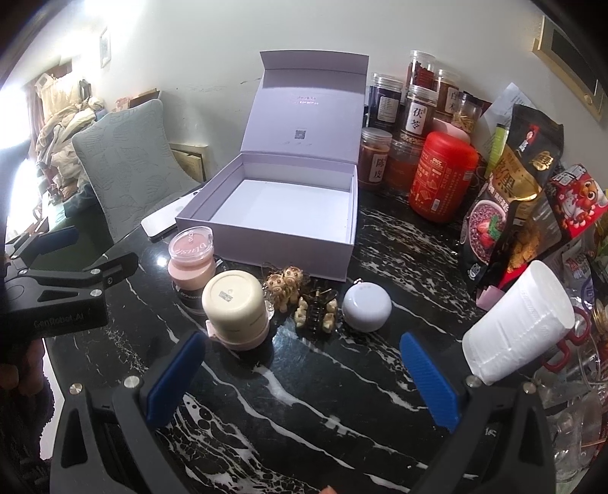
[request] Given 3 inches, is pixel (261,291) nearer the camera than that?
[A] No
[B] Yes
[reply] A
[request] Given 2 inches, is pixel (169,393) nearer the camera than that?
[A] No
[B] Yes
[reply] A
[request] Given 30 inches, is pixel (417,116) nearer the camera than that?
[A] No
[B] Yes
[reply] B
